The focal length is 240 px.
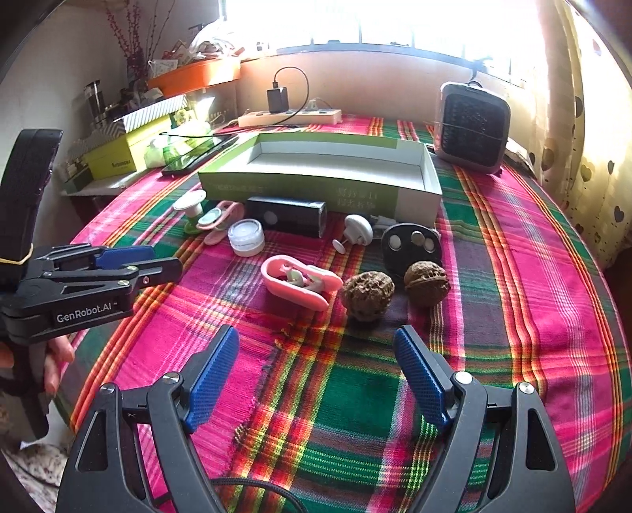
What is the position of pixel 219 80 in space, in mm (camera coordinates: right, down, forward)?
(-256, -493, 476)

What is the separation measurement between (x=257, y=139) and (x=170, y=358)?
31.4cm

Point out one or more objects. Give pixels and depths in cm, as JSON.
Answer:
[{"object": "pink clip-like holder", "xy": [300, 282], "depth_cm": 14.8}, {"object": "small round jar", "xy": [246, 234], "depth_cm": 17.5}, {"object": "black box", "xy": [288, 215], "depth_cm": 18.7}, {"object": "woven plaid cloth", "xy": [514, 276], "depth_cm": 15.1}]

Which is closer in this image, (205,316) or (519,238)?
(205,316)

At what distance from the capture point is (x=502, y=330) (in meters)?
0.12

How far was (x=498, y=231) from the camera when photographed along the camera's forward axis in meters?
0.19

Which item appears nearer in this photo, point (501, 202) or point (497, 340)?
point (497, 340)

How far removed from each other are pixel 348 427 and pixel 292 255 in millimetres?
124

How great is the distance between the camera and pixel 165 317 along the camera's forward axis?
0.472 ft

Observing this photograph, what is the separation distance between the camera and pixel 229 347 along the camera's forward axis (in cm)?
9.8

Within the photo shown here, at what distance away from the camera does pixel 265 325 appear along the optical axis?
13.9 centimetres

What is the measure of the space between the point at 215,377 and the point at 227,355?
0.049ft

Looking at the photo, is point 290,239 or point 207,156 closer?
point 290,239

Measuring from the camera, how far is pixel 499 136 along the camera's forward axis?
231mm

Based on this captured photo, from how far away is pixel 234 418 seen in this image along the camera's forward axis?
99 millimetres

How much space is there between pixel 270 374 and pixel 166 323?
8.3cm

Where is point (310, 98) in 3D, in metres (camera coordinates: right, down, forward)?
(-0.010, -0.474, 0.575)

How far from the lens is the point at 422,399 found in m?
0.07
